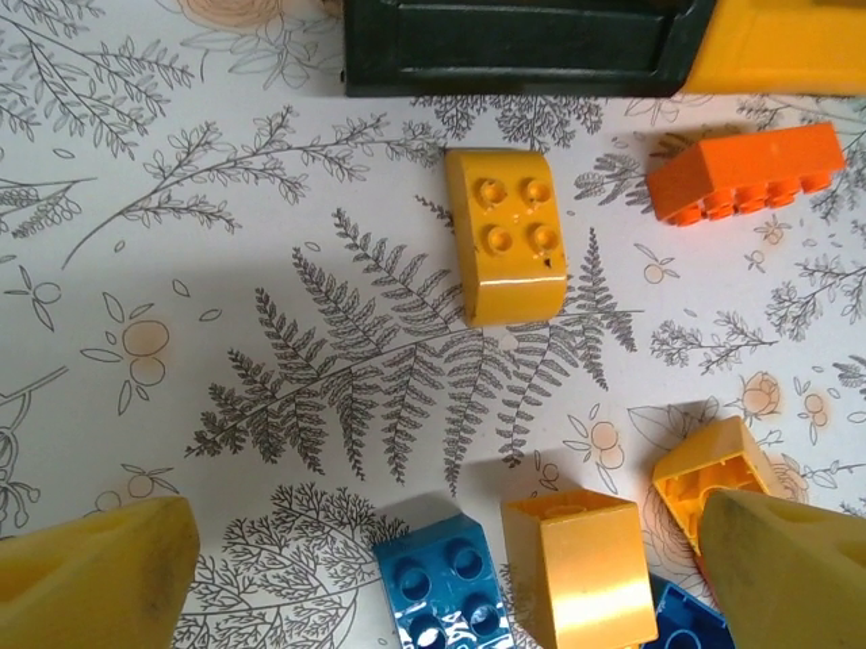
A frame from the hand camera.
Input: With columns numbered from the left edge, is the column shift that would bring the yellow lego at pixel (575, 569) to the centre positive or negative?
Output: negative
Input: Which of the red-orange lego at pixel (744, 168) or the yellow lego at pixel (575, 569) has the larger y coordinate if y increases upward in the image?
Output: the red-orange lego
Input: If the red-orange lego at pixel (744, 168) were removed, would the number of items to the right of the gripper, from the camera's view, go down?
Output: yes
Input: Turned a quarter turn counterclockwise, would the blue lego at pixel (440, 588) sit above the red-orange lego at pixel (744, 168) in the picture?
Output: no
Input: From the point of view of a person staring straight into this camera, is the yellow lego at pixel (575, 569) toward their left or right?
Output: left
